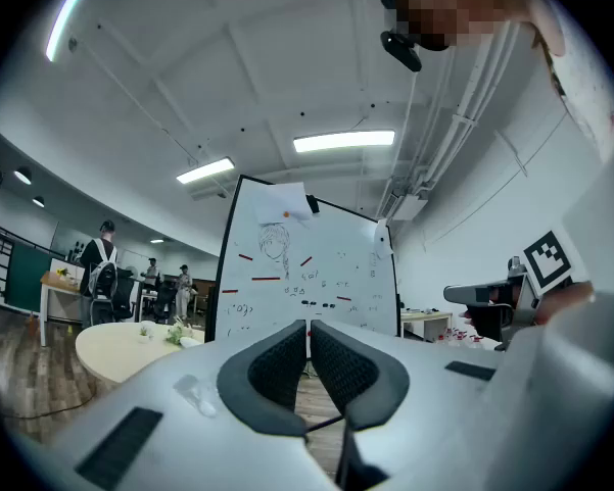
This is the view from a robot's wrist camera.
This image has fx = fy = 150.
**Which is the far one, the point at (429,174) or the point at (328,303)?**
The point at (429,174)

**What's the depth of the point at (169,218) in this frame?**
Approximately 3.13 m

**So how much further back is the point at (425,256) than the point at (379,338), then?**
Approximately 2.94 m

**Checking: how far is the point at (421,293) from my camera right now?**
Approximately 2.99 m

